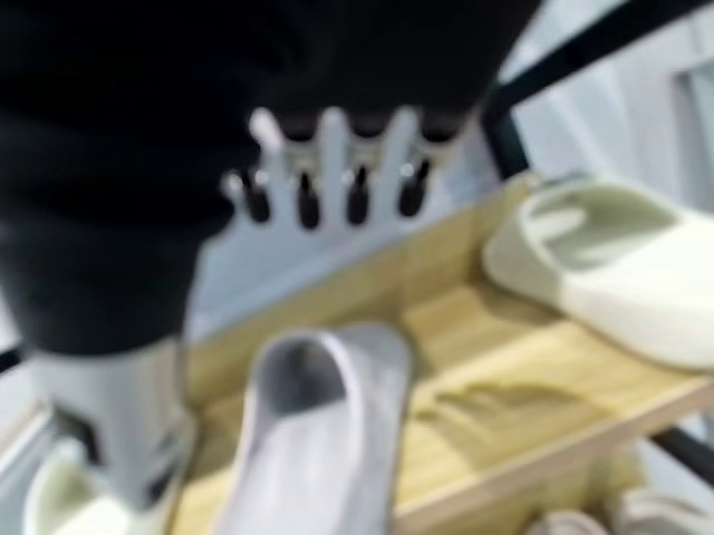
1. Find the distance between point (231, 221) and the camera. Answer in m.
0.080 metres.
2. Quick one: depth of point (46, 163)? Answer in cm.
5.2 centimetres.
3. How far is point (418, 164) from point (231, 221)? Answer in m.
0.082 metres.
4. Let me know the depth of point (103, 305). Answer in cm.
7.1 centimetres.
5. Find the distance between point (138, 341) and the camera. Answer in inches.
3.2 inches.
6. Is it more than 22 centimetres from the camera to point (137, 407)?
No.
